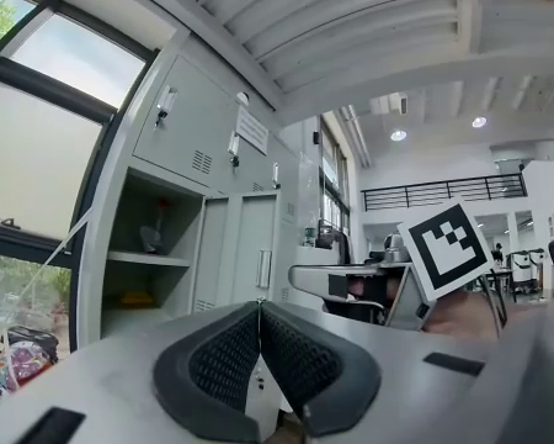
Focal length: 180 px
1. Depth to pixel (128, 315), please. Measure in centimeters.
46.3 centimeters.
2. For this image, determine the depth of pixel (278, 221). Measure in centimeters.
Maybe 45.3 centimeters.
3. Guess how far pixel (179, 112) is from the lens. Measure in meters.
Roughly 0.463 meters from the viewpoint.
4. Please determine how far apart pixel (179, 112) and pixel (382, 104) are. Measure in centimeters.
Around 572.4 centimeters.
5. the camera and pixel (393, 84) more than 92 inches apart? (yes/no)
no
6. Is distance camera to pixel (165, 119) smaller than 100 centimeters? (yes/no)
yes
